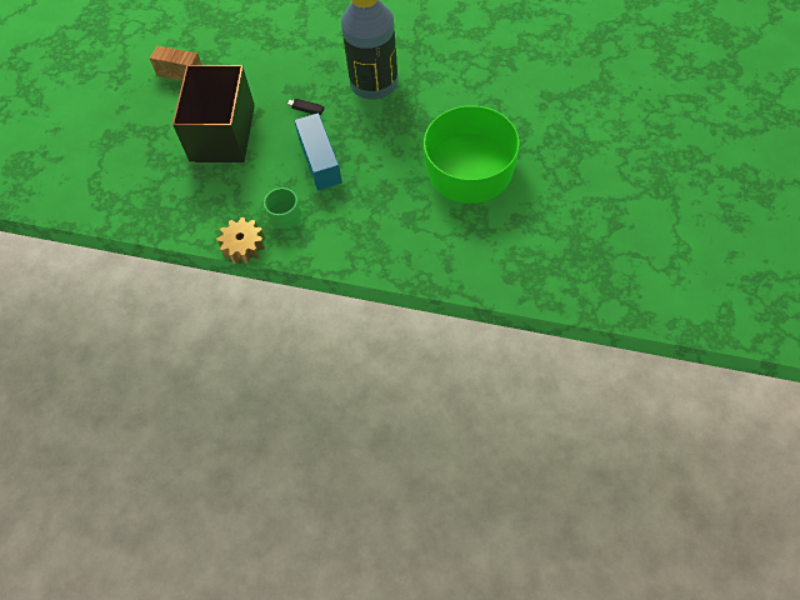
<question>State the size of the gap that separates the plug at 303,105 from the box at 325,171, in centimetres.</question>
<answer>2.6</answer>
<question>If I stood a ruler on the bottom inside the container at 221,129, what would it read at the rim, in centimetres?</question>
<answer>6.7</answer>
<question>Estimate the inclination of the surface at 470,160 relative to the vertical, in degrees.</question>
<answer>90</answer>
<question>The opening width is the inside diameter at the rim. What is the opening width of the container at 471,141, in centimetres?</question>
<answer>10.5</answer>
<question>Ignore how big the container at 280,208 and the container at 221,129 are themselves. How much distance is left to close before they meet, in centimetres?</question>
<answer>7.8</answer>
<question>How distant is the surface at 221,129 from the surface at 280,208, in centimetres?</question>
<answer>11.2</answer>
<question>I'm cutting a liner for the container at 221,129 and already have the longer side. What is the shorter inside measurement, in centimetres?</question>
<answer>6.6</answer>
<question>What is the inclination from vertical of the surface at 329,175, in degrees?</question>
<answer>1</answer>
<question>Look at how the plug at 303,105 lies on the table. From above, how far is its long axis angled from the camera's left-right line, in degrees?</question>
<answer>20</answer>
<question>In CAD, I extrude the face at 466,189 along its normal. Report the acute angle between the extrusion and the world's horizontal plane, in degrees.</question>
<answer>3</answer>
